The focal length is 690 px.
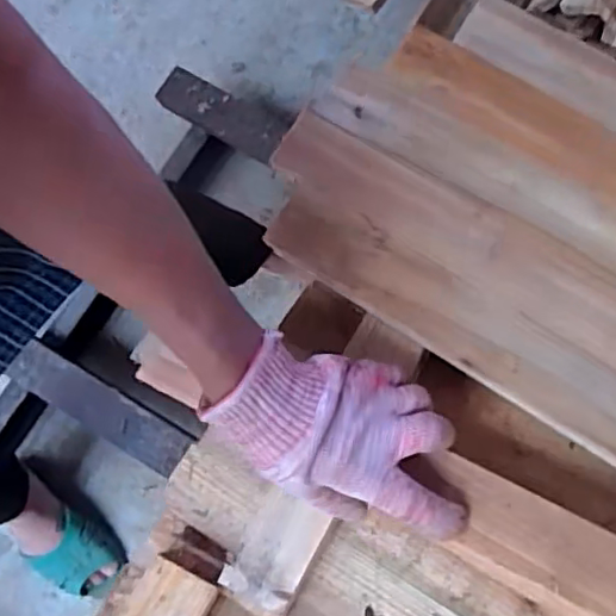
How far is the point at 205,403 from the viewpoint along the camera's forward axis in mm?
430

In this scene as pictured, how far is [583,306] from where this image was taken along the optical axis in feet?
1.510

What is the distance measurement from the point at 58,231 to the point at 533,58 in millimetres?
362

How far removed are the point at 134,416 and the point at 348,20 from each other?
0.722 m

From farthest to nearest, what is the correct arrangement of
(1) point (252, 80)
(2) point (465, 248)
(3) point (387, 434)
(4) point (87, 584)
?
(1) point (252, 80)
(4) point (87, 584)
(2) point (465, 248)
(3) point (387, 434)

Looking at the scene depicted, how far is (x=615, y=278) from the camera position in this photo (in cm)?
45.9

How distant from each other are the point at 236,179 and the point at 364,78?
0.626m

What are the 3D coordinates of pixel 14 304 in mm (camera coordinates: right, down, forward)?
(-265, -3, 697)

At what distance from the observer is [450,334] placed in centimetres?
48.0

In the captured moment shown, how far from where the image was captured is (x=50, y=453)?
3.630 ft

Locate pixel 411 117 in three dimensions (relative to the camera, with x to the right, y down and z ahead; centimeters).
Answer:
(8.0, -14.5, 52.3)

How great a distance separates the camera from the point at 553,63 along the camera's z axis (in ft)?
1.668

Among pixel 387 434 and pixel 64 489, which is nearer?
pixel 387 434

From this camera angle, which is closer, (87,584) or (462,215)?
(462,215)

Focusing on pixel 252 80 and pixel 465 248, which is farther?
pixel 252 80

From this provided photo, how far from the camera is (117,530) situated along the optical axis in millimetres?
1076

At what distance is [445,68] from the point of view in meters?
0.524

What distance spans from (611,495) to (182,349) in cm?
32.2

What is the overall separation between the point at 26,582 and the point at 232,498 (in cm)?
69.6

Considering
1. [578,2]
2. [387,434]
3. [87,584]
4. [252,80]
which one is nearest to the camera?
[387,434]

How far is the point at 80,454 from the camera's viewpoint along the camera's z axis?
110.8 centimetres

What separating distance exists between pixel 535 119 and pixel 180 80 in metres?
0.723

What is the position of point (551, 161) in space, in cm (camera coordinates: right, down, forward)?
(18.0, -10.9, 49.0)
